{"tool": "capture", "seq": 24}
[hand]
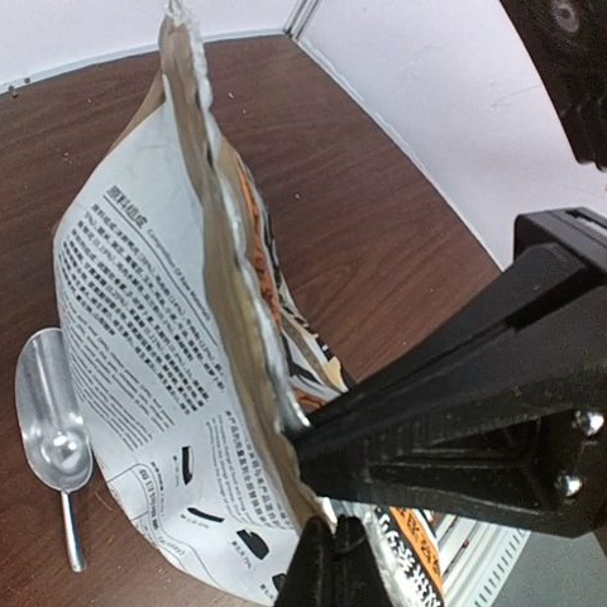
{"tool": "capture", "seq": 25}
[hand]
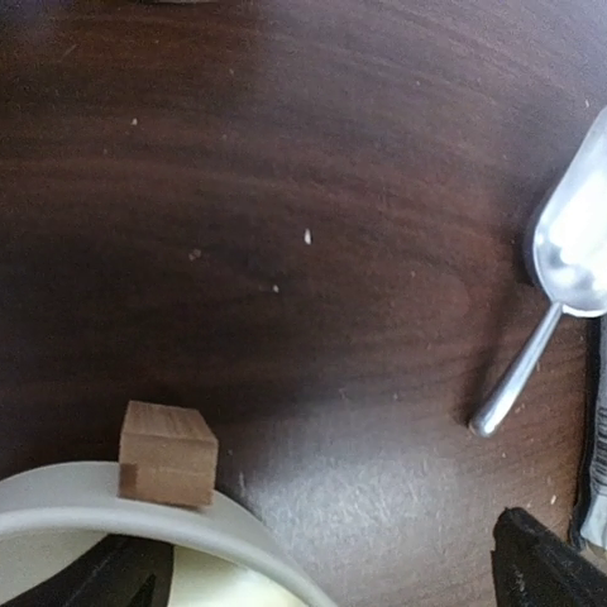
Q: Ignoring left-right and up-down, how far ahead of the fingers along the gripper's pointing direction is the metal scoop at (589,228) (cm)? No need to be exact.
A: 11 cm.
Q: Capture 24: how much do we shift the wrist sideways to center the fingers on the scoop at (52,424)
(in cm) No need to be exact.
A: 20 cm left.
